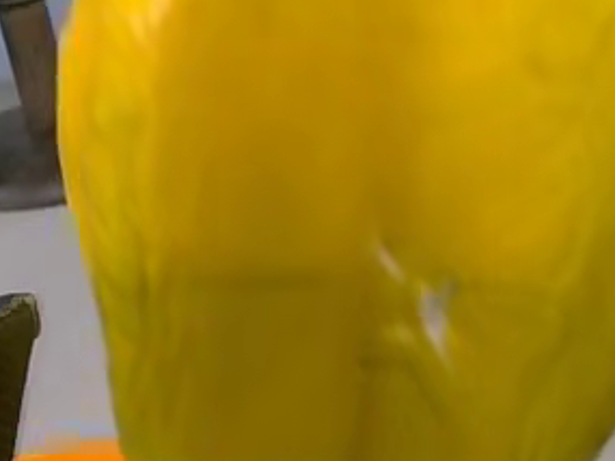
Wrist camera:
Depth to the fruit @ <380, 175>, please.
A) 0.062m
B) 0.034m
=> A) 0.062m
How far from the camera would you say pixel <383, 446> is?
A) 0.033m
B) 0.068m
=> B) 0.068m
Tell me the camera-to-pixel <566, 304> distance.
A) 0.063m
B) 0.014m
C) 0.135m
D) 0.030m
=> A) 0.063m
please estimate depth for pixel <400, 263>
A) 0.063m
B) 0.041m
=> A) 0.063m
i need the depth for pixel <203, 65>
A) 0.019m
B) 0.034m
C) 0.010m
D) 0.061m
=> D) 0.061m
